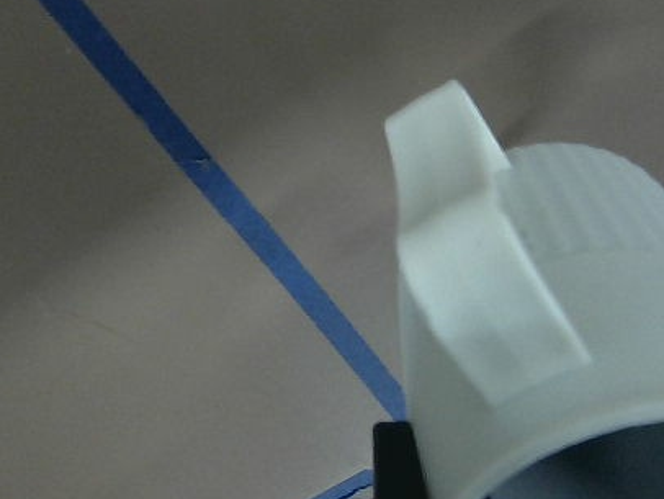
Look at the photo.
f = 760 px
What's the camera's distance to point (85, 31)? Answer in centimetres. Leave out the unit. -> 20.9
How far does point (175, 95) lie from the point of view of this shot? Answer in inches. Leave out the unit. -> 8.6
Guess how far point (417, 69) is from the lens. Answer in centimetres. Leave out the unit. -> 21.7
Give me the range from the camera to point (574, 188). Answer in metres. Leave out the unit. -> 0.159
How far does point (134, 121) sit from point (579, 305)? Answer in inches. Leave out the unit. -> 5.8
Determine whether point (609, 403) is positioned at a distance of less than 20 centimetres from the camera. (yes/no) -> Yes.
